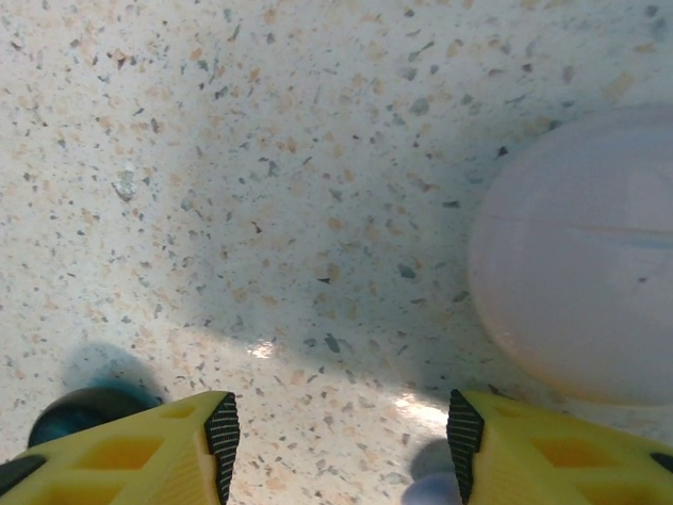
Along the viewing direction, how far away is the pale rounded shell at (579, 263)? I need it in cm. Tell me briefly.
The pale rounded shell at (579, 263) sits about 6.4 cm away.
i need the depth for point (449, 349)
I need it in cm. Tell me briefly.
Roughly 9.4 cm.
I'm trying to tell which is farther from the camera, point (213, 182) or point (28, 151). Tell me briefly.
Point (28, 151) is the farther one.
